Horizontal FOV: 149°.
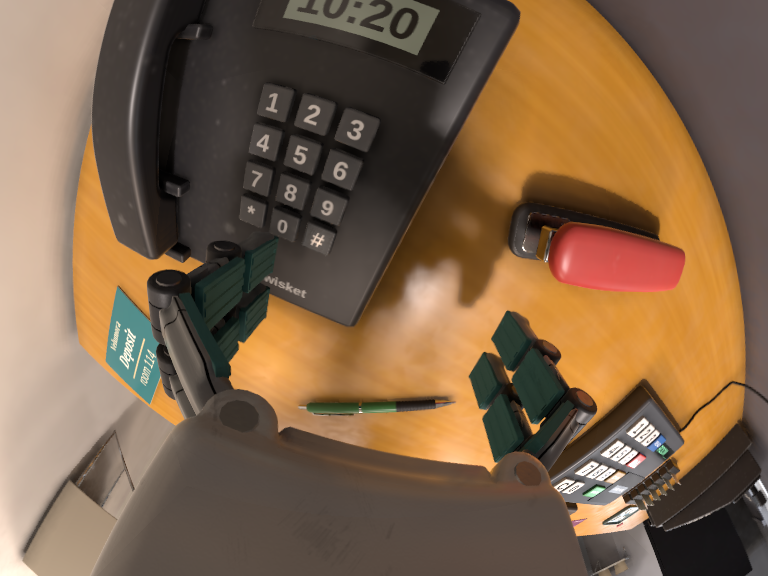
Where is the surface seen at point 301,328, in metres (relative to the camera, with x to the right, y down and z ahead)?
(-0.063, 0.031, 0.217)

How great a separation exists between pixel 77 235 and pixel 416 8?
371 millimetres

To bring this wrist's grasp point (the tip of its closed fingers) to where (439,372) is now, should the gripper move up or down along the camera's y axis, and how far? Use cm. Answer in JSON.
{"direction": "down", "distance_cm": 5.5}

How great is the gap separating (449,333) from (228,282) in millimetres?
162

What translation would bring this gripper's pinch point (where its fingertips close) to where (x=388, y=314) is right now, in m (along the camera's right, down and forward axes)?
(0.003, 0.005, 0.059)

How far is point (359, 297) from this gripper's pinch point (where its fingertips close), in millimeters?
29

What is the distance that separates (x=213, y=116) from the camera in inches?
4.40

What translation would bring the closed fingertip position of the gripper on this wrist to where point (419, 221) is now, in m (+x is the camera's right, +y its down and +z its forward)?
(0.023, -0.055, 0.031)

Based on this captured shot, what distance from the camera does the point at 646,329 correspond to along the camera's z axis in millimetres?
205

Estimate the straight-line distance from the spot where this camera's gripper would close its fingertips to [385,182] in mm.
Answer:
65

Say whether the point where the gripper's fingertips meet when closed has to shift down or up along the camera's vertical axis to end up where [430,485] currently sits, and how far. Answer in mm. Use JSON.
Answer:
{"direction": "down", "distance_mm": 22}

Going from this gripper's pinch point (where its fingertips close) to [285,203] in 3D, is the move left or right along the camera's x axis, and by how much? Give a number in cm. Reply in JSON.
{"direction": "left", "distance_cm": 4.9}

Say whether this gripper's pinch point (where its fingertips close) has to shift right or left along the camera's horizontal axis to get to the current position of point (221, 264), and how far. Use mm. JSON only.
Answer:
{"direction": "left", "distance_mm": 57}

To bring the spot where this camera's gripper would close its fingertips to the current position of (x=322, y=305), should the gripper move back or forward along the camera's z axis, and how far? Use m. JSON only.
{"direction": "forward", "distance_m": 0.033}

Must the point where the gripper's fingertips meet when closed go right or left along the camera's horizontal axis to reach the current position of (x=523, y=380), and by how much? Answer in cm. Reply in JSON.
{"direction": "right", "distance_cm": 6.0}

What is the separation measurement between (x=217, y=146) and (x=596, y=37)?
0.259m

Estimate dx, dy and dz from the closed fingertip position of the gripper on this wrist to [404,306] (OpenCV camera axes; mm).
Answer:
(15, 0, 56)

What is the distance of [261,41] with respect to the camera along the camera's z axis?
0.088 meters

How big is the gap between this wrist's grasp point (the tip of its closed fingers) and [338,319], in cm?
4.9

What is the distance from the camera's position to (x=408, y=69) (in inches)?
3.64
